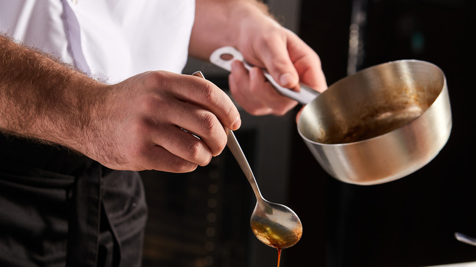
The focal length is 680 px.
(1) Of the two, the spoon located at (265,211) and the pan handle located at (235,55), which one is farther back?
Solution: That would be the pan handle.
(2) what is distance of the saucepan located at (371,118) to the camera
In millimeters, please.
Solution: Looks like 688 mm.
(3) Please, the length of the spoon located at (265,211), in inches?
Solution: My estimate is 6.7 in.
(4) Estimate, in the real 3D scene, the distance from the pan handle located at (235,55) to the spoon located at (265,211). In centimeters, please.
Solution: That's roughly 21.9 cm.
